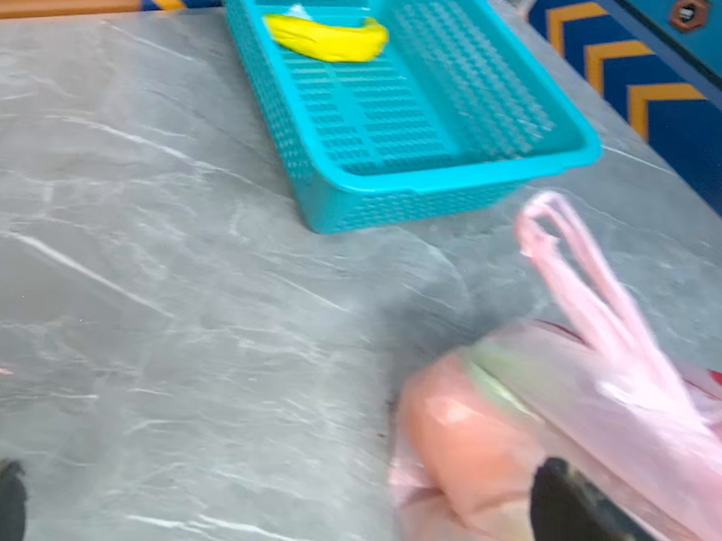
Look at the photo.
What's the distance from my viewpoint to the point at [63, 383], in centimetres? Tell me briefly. The point at [63, 383] lies at roughly 31.3 centimetres from the camera.
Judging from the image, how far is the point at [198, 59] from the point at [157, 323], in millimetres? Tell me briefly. The point at [198, 59] and the point at [157, 323] are 274 millimetres apart.
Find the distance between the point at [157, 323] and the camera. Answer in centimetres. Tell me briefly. Relative to the camera, the point at [157, 323] sits at a depth of 35.3 centimetres.
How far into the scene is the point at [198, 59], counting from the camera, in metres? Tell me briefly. Seen from the camera, the point at [198, 59] lies at a depth of 0.494 metres.
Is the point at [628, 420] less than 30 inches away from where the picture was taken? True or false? true
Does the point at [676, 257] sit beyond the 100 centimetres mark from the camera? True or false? false
